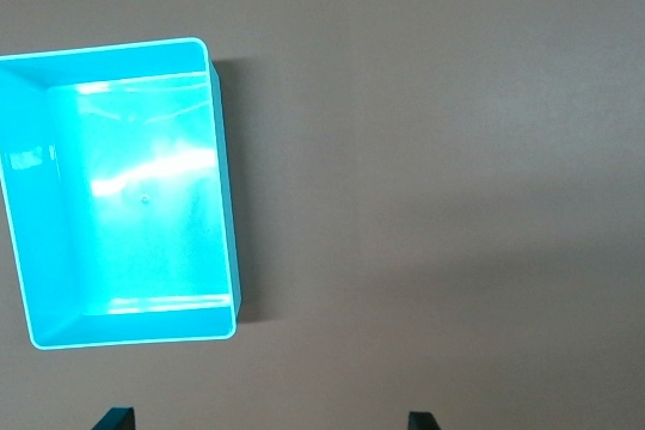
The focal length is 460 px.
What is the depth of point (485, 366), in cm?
62.2
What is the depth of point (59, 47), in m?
0.565
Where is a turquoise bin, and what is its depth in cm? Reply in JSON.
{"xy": [108, 133], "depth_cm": 58.1}
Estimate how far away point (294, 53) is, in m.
0.559
